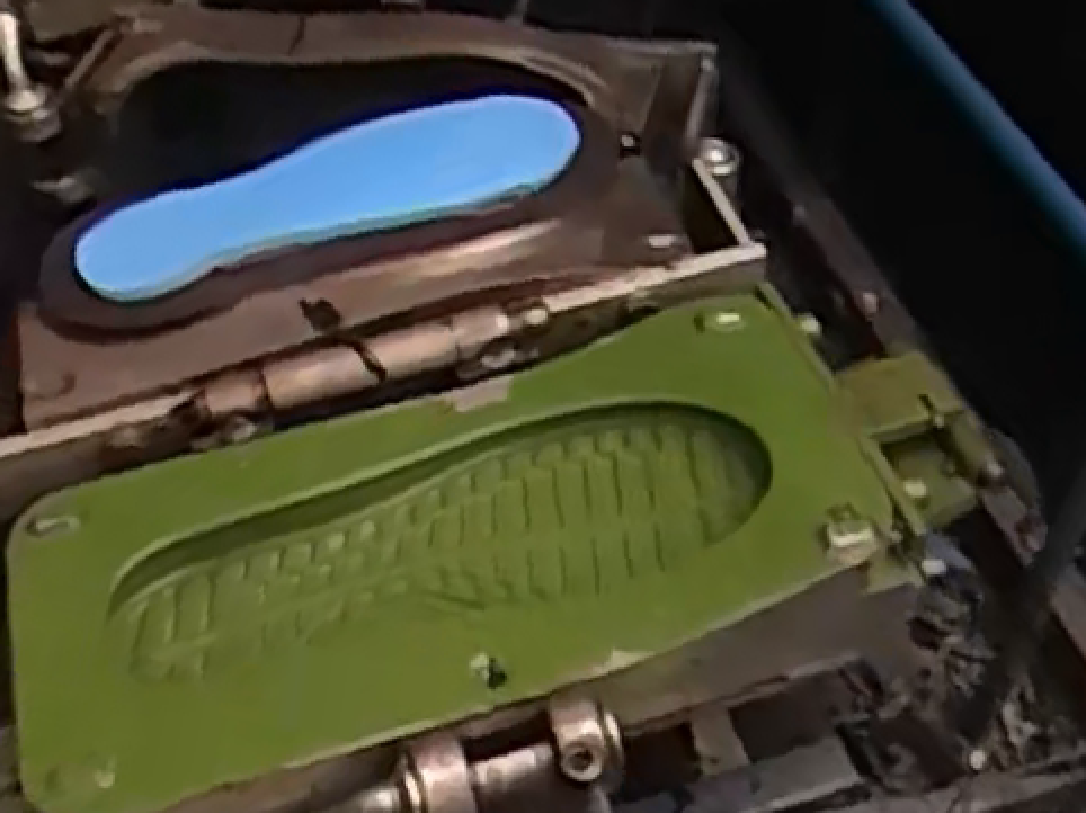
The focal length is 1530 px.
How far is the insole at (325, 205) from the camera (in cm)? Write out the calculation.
Edges: (73, 262), (577, 122)
True size ≈ 24.4 cm
Size in the image = sqrt((577 - 73)^2 + (262 - 122)^2) = 523 px
Distance = focal length * true size / size in the image = 1530 * 24.4 / 523 = 71.4 cm
